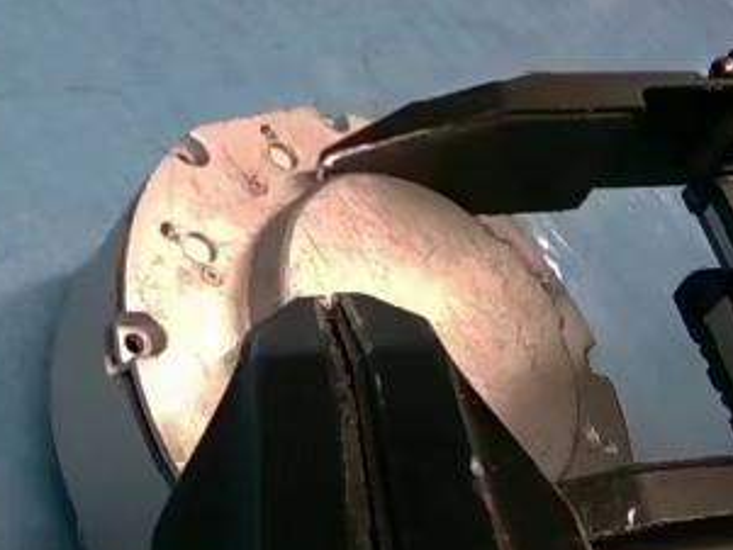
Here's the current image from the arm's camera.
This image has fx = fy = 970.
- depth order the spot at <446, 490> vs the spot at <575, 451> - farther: spot at <575, 451>
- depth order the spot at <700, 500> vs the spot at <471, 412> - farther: spot at <700, 500>
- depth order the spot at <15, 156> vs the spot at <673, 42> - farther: spot at <673, 42>
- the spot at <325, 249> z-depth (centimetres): 14.3
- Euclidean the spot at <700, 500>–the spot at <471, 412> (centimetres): 6.0
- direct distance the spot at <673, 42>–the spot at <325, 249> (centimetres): 30.5
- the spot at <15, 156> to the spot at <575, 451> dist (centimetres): 11.6
